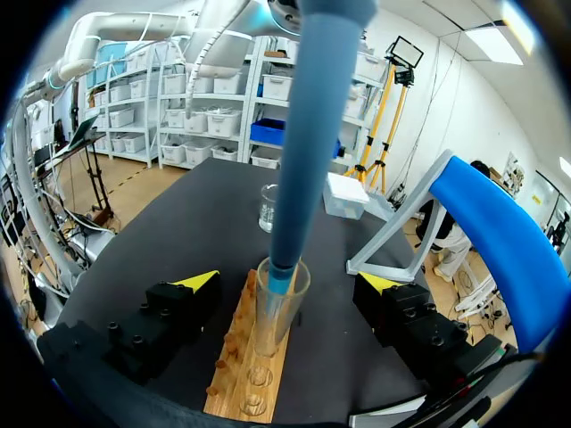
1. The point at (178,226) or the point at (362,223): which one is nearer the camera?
The point at (178,226)
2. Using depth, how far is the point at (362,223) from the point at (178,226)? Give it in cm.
45 cm
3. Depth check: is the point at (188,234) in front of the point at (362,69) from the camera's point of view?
Yes
